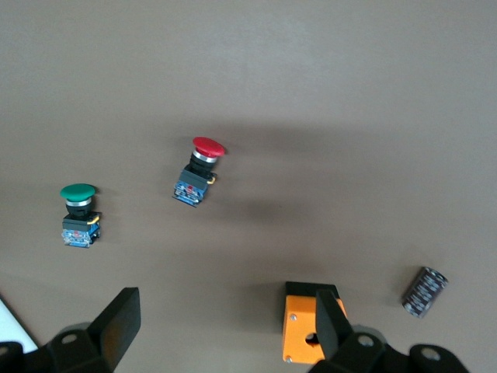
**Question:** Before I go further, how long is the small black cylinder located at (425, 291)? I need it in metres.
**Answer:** 0.067 m

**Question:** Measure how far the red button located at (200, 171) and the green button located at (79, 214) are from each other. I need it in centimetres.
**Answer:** 16.6 cm

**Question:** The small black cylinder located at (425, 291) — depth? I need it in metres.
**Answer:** 0.386 m

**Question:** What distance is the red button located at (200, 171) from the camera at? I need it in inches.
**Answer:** 13.9 in

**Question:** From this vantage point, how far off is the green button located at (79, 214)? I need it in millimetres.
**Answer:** 376 mm

